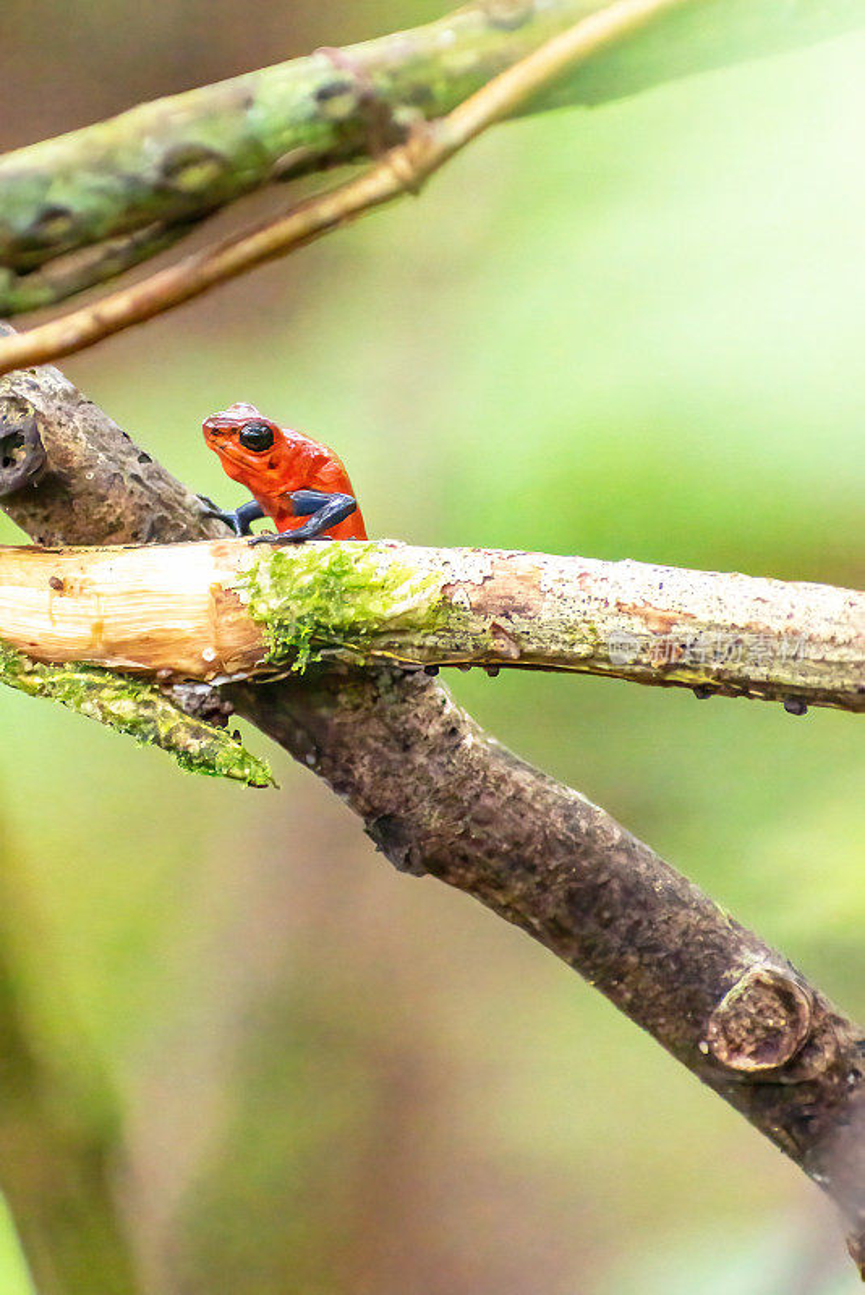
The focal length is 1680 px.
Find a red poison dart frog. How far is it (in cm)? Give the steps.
Position in the image: (282, 479)
Opposite edges: (208, 418), (365, 538)
Span in pixels = √((365 − 208)² + (538 − 418)²) = 198 px
Physical span ≈ 2.1 cm
Depth = focal length × physical span / span in pixels = 1680 × 2.1 / 198 = 17.8 cm
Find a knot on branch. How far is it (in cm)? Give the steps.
Position in the image: (760, 1023)
Opposite edges: (724, 1067), (796, 980)
Span in pixels = √((796 − 724)² + (1067 − 980)²) = 113 px
Physical span ≈ 1.1 cm
Depth = focal length × physical span / span in pixels = 1680 × 1.1 / 113 = 16.4 cm
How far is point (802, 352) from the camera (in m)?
0.236
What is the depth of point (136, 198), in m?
0.104
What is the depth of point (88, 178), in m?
0.105
